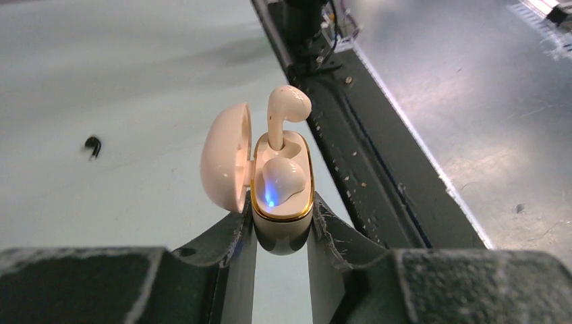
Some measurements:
Determine whether the point at [231, 275] or the point at [340, 166] is closer to the camera. the point at [231, 275]
Which is closer to the camera if you compare the point at [498, 217] and the point at [82, 123]? the point at [498, 217]
Need depth of the point at [303, 59] from the camera. 45.7 cm
In this image, which is closer: the point at [378, 213] or the point at [255, 194]? the point at [255, 194]
how far between the point at [303, 59] and the point at [340, 166] 19.5 cm
How far is it from the point at [255, 194] over to the point at [82, 123]? 41.0 cm
Can you measure the point at [231, 275] to the point at [378, 213]? 28.6 cm
